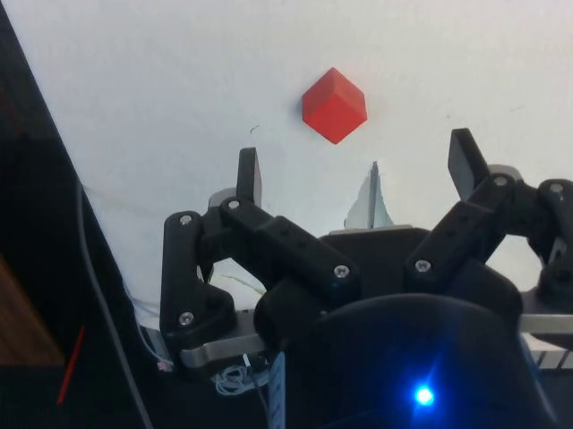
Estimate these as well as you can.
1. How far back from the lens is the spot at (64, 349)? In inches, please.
44.4 inches.
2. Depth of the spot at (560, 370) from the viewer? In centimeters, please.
102.0 centimeters.
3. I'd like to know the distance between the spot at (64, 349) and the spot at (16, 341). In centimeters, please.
10.3 centimeters.
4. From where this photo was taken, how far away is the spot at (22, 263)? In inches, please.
51.5 inches.
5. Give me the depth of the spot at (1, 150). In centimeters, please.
163.8 centimeters.
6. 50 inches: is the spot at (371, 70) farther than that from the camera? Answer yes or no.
No.
